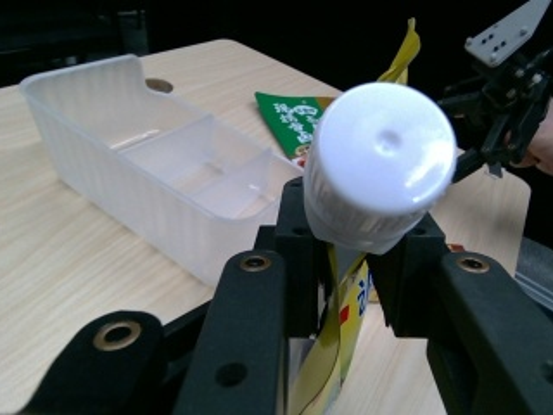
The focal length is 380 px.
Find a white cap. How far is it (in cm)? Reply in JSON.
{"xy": [381, 166], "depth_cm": 6.5}
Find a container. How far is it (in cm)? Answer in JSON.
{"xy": [178, 175], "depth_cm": 38.7}
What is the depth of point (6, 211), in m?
0.311
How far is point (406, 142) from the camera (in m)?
0.066
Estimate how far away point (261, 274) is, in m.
0.072
